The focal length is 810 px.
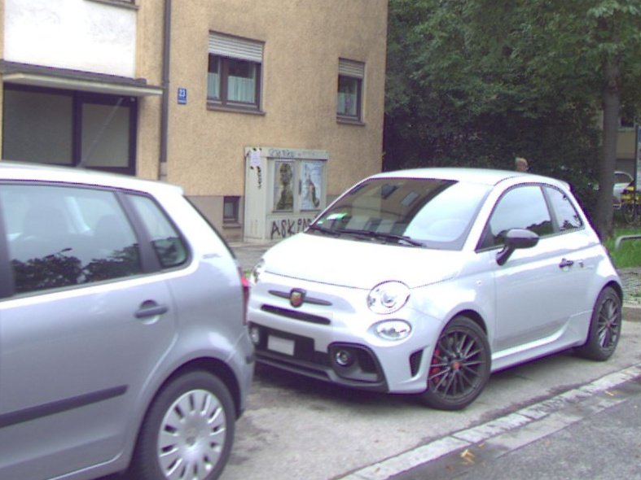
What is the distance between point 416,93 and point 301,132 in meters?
9.48

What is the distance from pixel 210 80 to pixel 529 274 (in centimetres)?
880

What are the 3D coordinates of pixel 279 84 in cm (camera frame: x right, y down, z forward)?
(-75, -277, 1499)

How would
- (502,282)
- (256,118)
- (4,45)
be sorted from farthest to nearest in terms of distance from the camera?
(256,118) → (4,45) → (502,282)

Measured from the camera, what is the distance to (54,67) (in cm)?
1083

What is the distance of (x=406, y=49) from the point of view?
25.5 m

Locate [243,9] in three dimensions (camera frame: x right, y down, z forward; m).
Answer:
(-1.31, -3.88, 13.98)

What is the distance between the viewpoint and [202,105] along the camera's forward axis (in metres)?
13.3

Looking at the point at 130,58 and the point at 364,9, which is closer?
the point at 130,58

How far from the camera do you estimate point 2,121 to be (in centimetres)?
1009

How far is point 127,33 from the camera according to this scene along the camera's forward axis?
39.2 ft

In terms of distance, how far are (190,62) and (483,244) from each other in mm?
8372

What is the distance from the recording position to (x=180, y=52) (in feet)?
42.0

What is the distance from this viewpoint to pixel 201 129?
1335cm

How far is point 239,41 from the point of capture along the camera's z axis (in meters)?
14.1

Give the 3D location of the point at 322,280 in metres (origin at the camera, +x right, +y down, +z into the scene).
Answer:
(0.00, 0.25, 5.40)

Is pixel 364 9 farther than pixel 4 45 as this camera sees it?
Yes

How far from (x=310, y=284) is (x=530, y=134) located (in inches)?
806

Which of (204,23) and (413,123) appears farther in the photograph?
(413,123)

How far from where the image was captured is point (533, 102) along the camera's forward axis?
23306mm

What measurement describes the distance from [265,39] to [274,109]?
4.06ft

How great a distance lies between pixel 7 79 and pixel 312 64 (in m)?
7.01

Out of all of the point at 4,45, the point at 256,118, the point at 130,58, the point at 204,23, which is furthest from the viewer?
the point at 256,118
